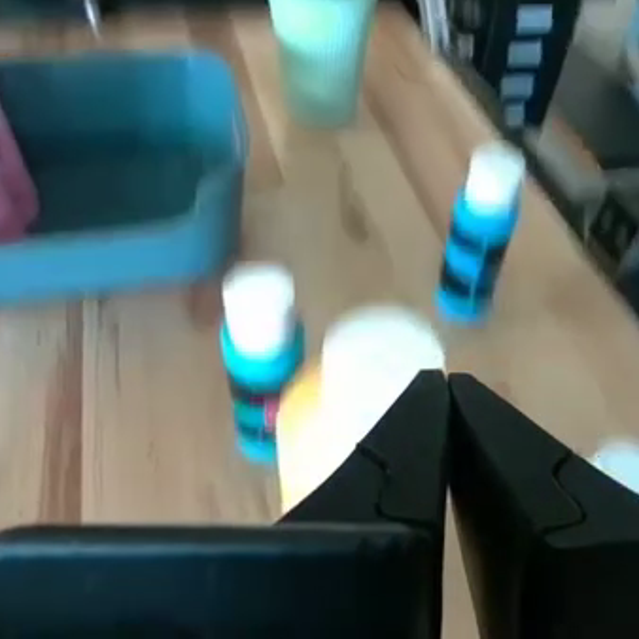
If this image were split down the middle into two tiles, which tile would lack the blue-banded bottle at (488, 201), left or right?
left
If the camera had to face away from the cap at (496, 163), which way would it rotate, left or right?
left
